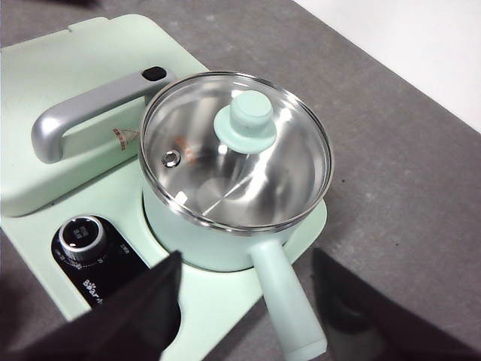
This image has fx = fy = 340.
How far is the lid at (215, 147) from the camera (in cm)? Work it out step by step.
True size ≈ 15.5 cm
Endpoints: (140, 129), (331, 175)
Apparent size = √((331 − 140)² + (175 − 129)²) = 196 px
Distance = focal length × true size ÷ apparent size = 340 × 15.5 ÷ 196 = 26.9 cm
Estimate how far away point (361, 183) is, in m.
0.470
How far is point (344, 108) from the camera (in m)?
0.551
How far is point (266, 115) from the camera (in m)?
0.239
